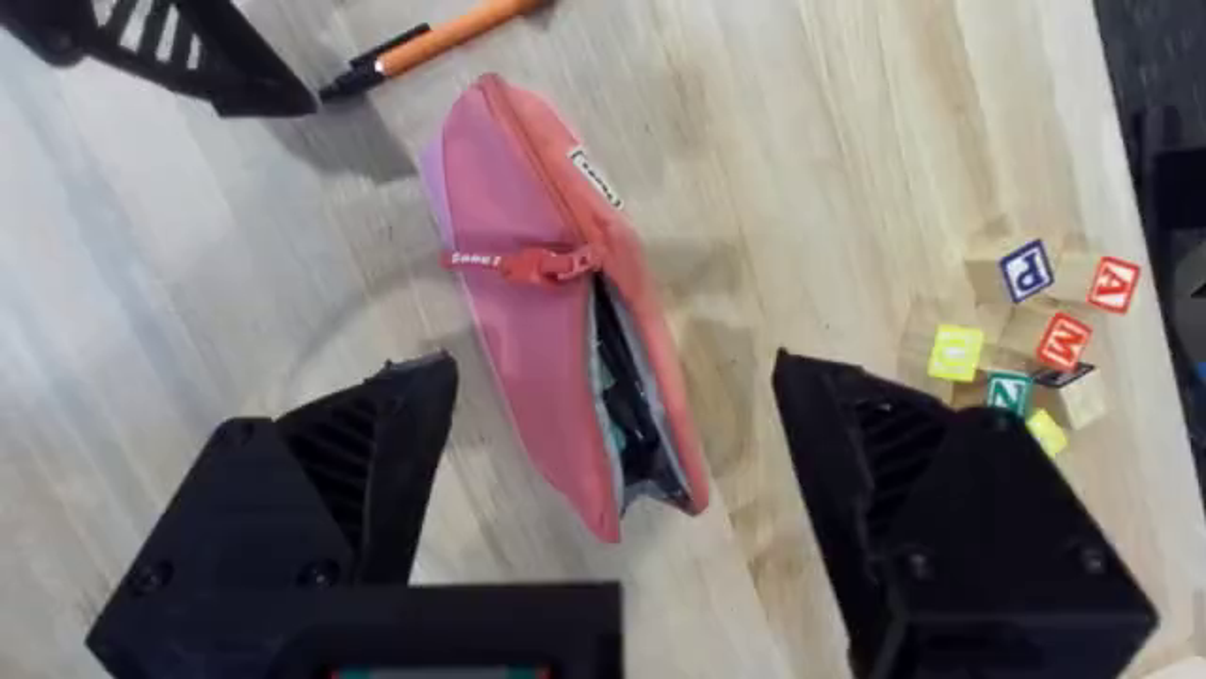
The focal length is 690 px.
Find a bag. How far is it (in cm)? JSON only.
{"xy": [547, 257], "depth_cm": 28.6}
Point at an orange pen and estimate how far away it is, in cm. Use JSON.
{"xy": [421, 44], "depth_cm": 34.3}
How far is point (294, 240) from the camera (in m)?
0.355
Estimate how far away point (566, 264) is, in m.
0.283
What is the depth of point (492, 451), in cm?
38.9
